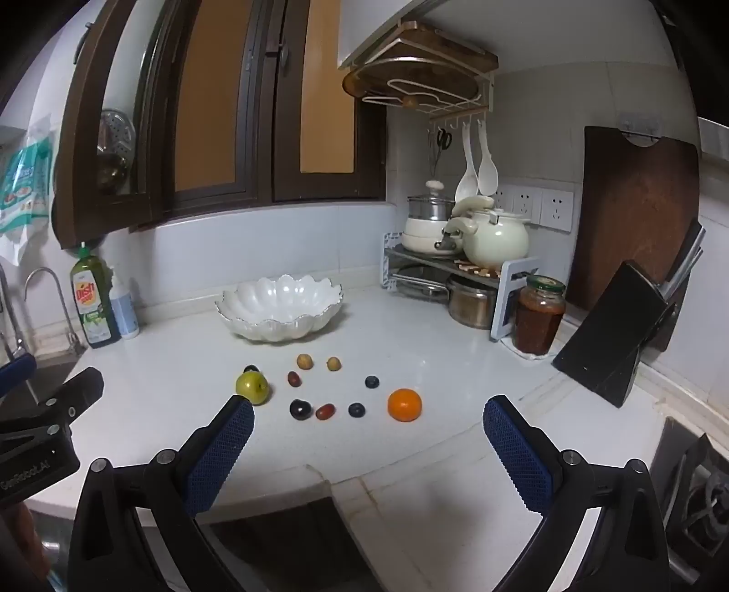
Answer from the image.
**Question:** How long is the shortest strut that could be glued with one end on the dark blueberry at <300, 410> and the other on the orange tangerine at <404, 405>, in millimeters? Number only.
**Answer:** 101

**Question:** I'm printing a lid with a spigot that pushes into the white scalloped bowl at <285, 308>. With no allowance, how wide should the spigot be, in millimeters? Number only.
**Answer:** 266

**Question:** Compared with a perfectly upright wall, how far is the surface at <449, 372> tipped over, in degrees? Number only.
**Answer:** 90

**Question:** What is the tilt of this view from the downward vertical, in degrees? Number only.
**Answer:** 70

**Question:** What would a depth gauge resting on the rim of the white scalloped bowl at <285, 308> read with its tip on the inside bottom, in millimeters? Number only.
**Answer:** 65

